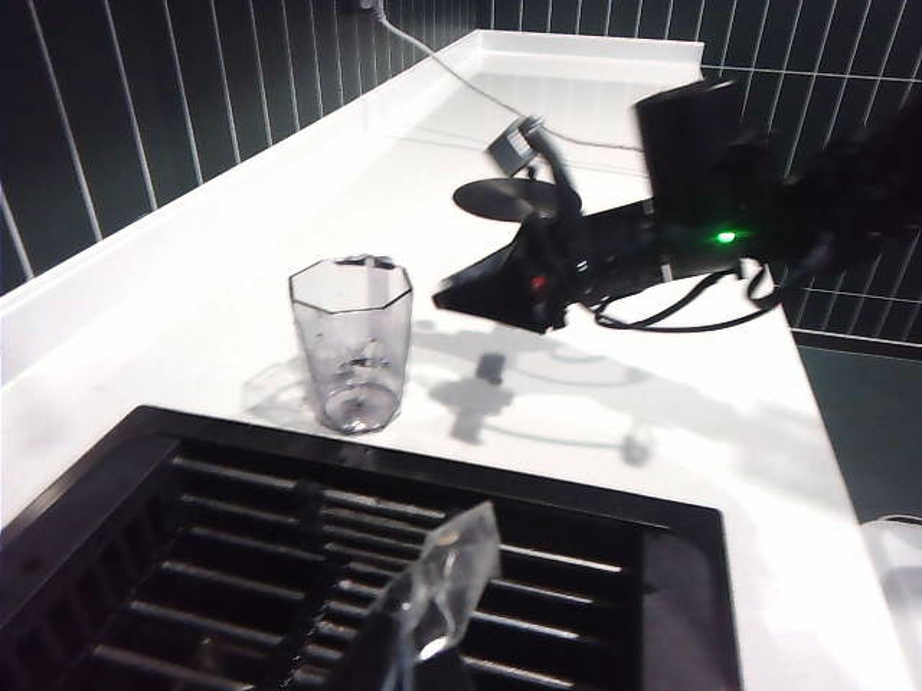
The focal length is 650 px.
<question>Is there more horizontal room between the sink @ <677, 577> and the left edge of the photo than between it and the right edge?
[A] yes
[B] no</question>
<answer>A</answer>
<question>After exchanging the two side halves of this picture, would the left half contain the part of the sink @ <677, 577>?
[A] yes
[B] no</question>
<answer>A</answer>
